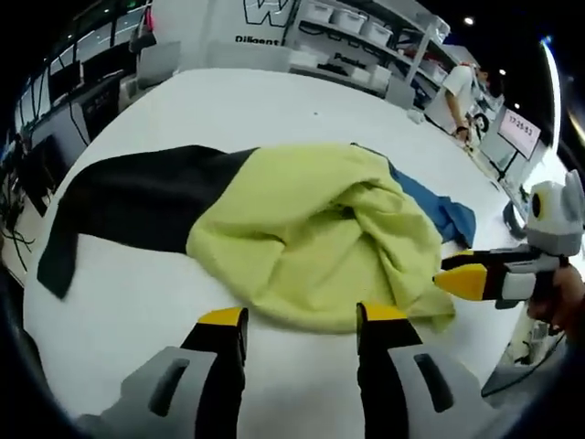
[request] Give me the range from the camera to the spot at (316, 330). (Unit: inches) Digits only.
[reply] 5.0
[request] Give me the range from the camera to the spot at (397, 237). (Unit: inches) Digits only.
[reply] 7.1
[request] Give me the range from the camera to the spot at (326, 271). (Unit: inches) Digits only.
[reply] 6.2
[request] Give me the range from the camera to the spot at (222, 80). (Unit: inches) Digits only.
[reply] 19.4
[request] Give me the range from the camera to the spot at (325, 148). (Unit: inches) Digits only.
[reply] 8.2
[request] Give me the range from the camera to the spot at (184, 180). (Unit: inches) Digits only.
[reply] 7.0
